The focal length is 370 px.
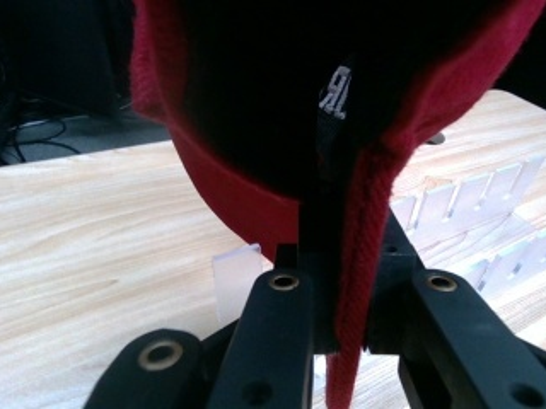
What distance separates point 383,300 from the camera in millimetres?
78

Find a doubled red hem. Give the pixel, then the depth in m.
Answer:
(360, 254), 0.071 m

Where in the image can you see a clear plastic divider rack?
(488, 222)

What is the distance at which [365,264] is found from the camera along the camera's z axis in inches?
2.79

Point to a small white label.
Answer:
[335, 91]

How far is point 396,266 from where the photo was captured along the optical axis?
0.078 metres

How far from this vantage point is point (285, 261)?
0.090 meters

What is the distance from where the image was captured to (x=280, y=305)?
0.218 ft

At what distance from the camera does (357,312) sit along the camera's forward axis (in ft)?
0.242
